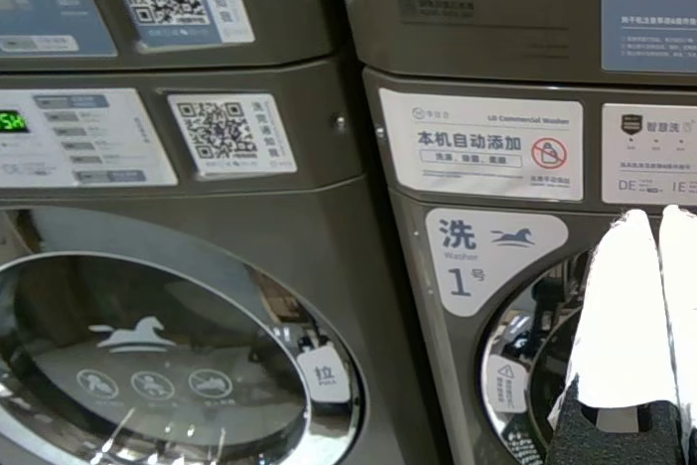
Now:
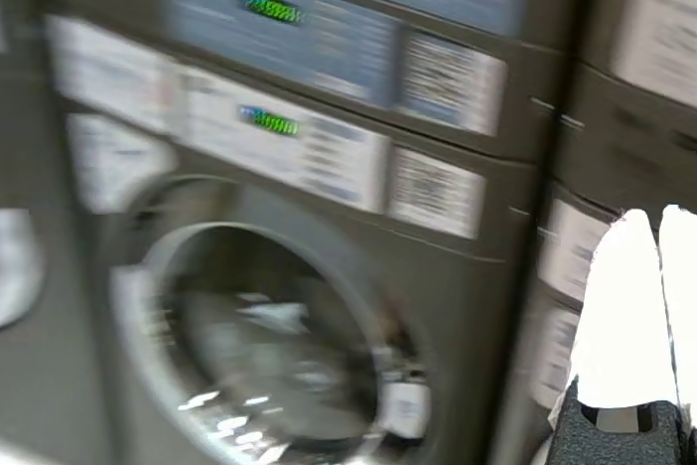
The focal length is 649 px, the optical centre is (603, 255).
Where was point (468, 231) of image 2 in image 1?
[289, 163]
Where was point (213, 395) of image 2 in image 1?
[111, 443]
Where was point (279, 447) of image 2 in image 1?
[212, 464]
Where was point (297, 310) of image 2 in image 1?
[151, 324]
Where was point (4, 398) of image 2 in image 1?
out of view
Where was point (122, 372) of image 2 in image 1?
[6, 460]
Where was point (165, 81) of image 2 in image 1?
out of view
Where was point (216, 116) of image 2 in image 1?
out of view
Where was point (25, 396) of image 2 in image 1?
out of view
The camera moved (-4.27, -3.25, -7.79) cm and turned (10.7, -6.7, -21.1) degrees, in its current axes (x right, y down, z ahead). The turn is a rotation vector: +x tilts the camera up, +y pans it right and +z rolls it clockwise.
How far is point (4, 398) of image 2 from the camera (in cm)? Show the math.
Same point in image 1: out of view, so can't triangulate
Depth by eye ≈ 122.9 cm
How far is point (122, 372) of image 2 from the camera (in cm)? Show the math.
Same point in image 1: (6, 460)
Lens distortion: small
With the camera's turn undone = (6, 460) rotated by (-10.7, 6.7, 21.1) degrees = (59, 361)
Parallax in x = 59 − 122 = -63 px
Pixels from centre = 59 − 603 = -544 px
Depth = (focal length × move right − pixels from centre × move ahead) ÷ parallax = (649 × (-4.27) − (-544) × (-7.79)) ÷ (-63) = (-2771.23 − 4237.76) ÷ (-63) = -7008.99 ÷ (-63) = 111.3 cm
